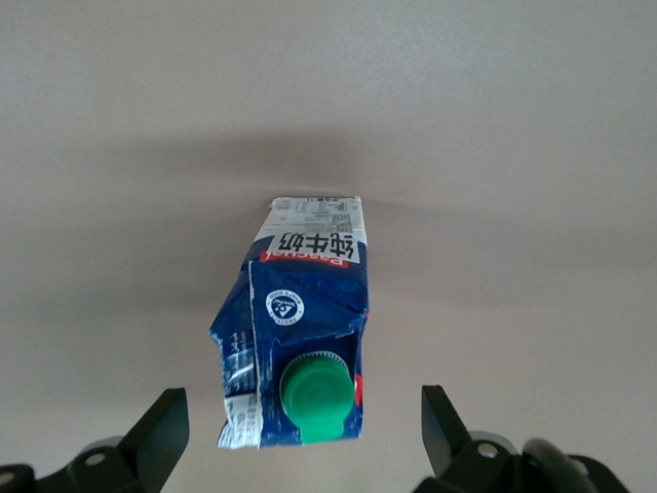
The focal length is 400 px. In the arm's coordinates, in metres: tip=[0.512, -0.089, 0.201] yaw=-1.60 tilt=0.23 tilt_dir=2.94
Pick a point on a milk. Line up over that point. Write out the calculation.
Milk: pixel (306, 309)
Spot straight below the gripper: (304, 392)
Offset right in the image ≈ 0.000 m
Offset up in the image ≈ 0.027 m
Image right, in the arm's axes = (cos(yaw), sin(yaw)) = (cos(-1.60), sin(-1.60)) = (-0.029, -1.000)
Image up, in the arm's axes = (-sin(yaw), cos(yaw)) = (1.000, -0.029)
Move = offset right · image right + offset up · image up = 0.000 · (-0.029, -1.000) + 0.027 · (1.000, -0.029) = (0.027, -0.001) m
Goal = tip + move = (0.512, -0.089) + (0.027, -0.001) = (0.539, -0.090) m
Length of the move = √(0.027² + (-0.001)²) = 0.027 m
Lined up to begin with (within 0.02 m)? 0.027 ≥ 0.02, so no
